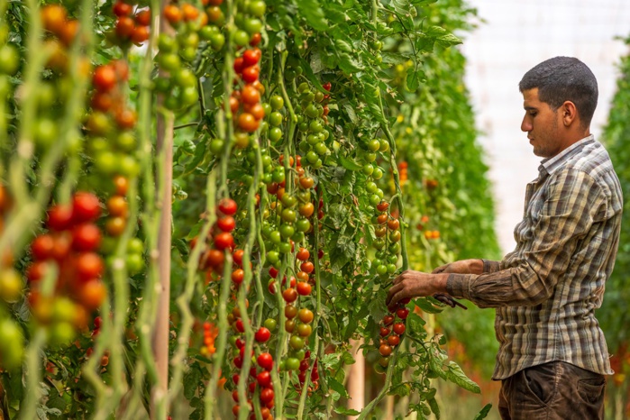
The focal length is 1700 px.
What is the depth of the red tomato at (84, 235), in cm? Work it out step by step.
Endpoints: (72, 237), (101, 236)
True size ≈ 5.4 cm
Size in pixels = √((101 − 72)² + (237 − 236)²) = 29 px
Depth = focal length × true size ÷ size in pixels = 1700 × 5.4 ÷ 29 = 316.6 cm
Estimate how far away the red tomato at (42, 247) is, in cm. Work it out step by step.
Endpoints: (42, 234), (42, 260)
True size ≈ 4.7 cm
Size in pixels = 260 − 234 = 26 px
Depth = focal length × true size ÷ size in pixels = 1700 × 4.7 ÷ 26 = 307.3 cm
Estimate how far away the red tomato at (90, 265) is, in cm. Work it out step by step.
Endpoints: (88, 252), (88, 280)
True size ≈ 5.2 cm
Size in pixels = 280 − 252 = 28 px
Depth = focal length × true size ÷ size in pixels = 1700 × 5.2 ÷ 28 = 315.7 cm
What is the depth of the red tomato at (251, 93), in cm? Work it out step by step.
Endpoints: (250, 85), (250, 105)
True size ≈ 4.3 cm
Size in pixels = 105 − 85 = 20 px
Depth = focal length × true size ÷ size in pixels = 1700 × 4.3 ÷ 20 = 365.5 cm
